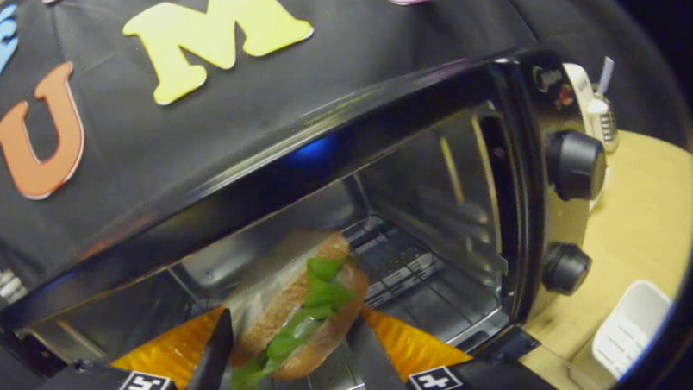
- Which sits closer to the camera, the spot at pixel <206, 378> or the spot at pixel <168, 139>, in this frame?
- the spot at pixel <206, 378>
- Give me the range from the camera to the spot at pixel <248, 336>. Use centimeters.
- 10.4 centimeters
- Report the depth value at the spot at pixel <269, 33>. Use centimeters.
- 45.6 centimeters
